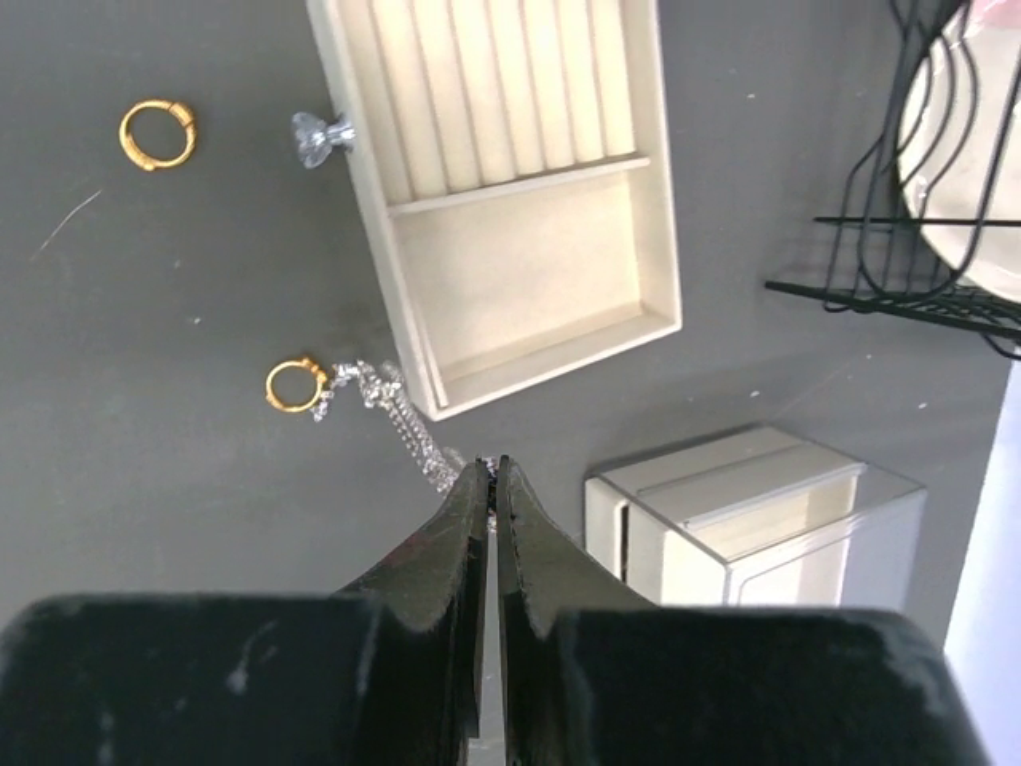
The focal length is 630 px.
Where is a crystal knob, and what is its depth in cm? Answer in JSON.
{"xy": [316, 136], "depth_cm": 22.3}
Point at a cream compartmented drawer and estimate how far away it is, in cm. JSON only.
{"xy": [508, 163], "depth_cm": 25.5}
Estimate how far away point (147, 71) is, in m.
0.206
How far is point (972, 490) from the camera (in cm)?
54.6
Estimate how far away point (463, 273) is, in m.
0.271
